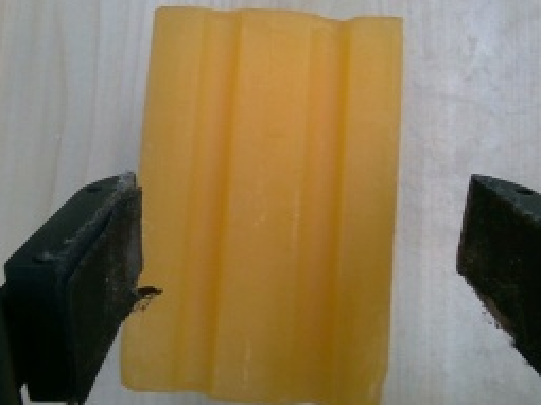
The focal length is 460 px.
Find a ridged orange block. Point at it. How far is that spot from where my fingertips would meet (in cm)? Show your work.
Where the fingertips would meet: at (300, 204), depth ≈ 11.4 cm
Ridged orange block: at (268, 168), depth ≈ 12.5 cm
Ahead = object depth - fingertip depth = 12.5 - 11.4 = 1.1 cm
Right of the fingertips ≈ -0.8 cm
Down from the fingertips ≈ -0.9 cm
Straight-line distance = sqrt(ahead^2 + right^2 + down^2) = sqrt(1.1^2 + (-0.8)^2 + (-0.9)^2) = 1.6 cm
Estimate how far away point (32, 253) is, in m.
0.066
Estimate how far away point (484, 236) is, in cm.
9.0
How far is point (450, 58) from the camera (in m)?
0.213
